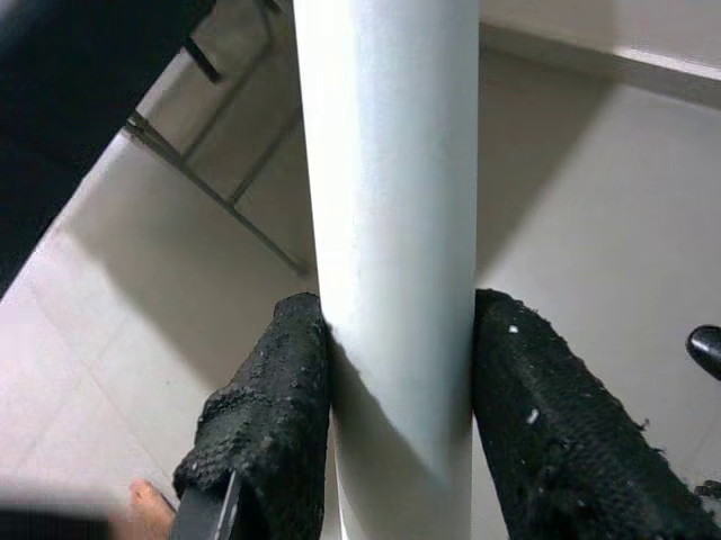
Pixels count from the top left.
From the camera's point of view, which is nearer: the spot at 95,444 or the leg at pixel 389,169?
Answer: The leg at pixel 389,169
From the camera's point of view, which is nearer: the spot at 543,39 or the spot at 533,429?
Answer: The spot at 533,429
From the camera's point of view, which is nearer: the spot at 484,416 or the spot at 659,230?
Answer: The spot at 484,416
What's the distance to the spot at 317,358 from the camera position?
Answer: 7.6 cm
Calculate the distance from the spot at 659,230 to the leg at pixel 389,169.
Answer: 95.8 cm
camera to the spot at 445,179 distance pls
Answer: 7.2 cm
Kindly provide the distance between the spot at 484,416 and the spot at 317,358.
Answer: 3.1 cm
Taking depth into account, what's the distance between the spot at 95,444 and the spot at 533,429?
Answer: 140.0 cm
